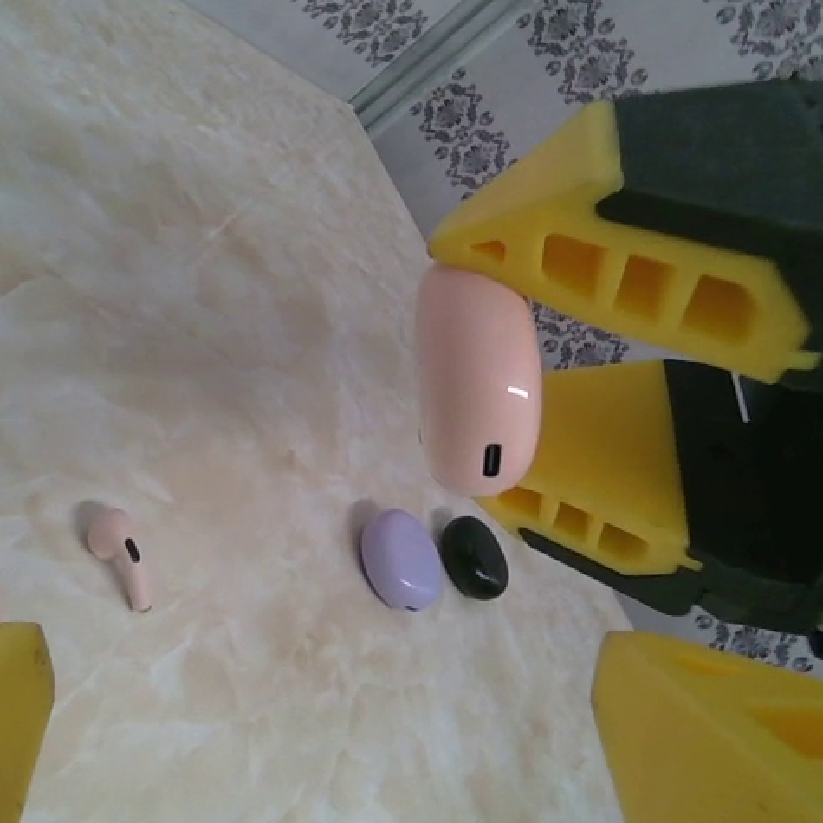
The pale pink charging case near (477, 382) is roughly 2.1 cm across.
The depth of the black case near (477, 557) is 37.7 cm.
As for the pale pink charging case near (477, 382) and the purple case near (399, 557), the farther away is the purple case.
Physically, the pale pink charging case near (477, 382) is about 4.2 cm in length.
